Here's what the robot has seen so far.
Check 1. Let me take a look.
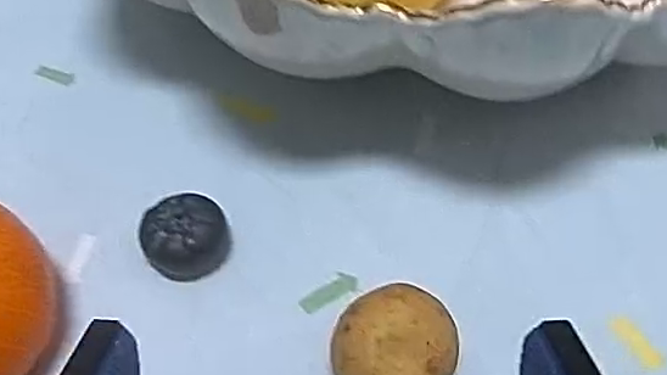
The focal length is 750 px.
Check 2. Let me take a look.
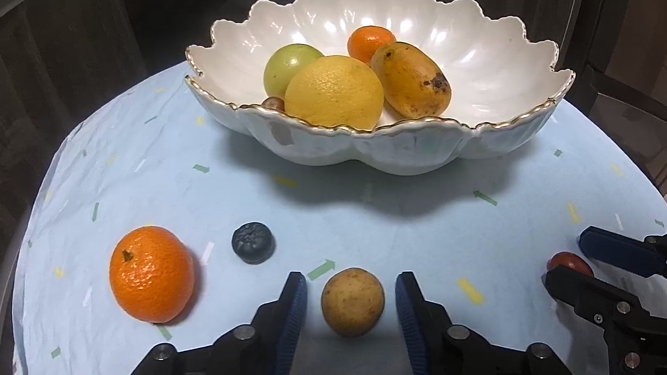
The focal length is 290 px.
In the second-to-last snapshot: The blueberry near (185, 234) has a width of 2.2 cm.
